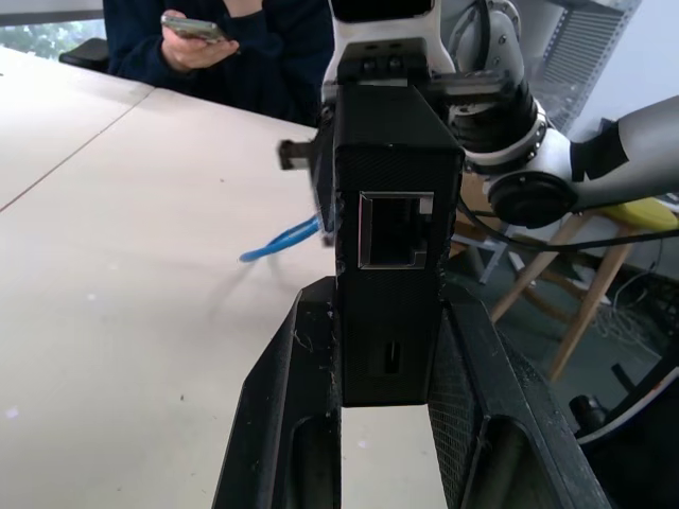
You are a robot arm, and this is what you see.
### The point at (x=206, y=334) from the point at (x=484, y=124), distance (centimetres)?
23.4

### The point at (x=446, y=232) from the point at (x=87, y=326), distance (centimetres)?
25.4

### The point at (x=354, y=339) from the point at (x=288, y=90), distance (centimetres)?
79.2

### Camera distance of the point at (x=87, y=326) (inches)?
10.0

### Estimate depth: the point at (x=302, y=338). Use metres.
0.073

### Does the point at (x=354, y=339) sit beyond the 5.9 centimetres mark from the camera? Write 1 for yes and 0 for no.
1

